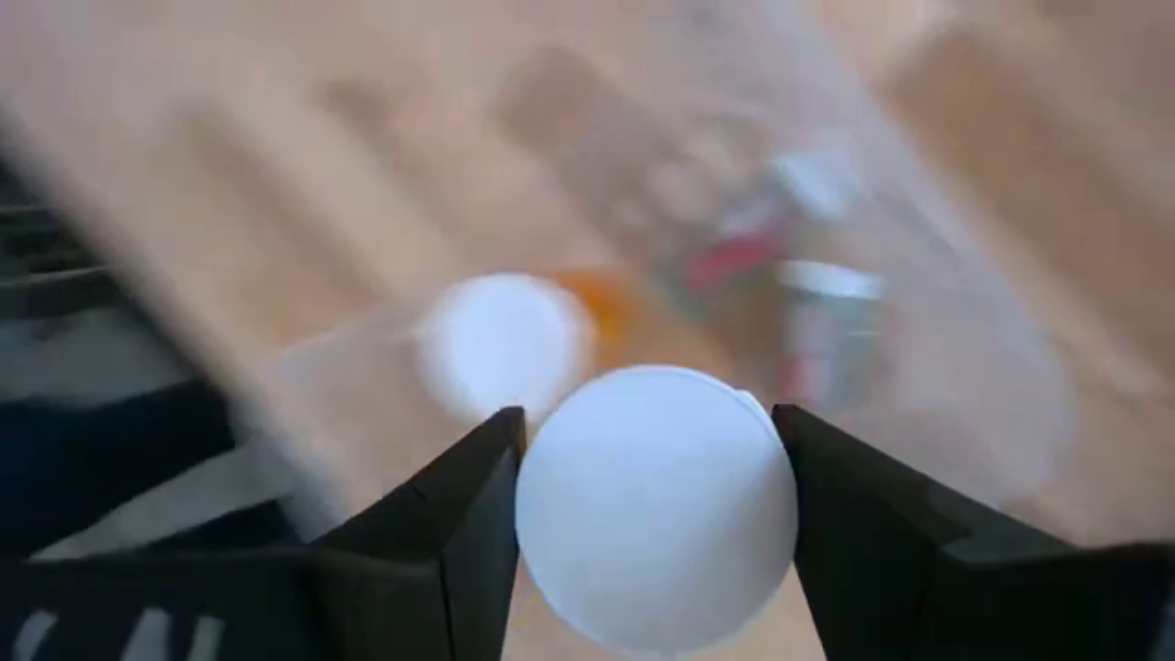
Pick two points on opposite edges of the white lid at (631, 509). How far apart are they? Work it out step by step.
Real span ≈ 4.1 cm
Endpoints: (516, 509), (795, 509)
Apparent span = 795 − 516 = 279 px
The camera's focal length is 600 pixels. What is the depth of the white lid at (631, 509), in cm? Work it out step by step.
Depth = focal length × real span ÷ apparent span = 600 × 4.1 ÷ 279 = 8.8 cm
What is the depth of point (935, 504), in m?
0.07
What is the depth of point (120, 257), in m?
0.30
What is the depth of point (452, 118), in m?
0.24
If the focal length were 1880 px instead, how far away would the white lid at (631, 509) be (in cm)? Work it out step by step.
Depth = focal length × real span ÷ apparent span = 1880 × 4.1 ÷ 279 = 27.6 cm
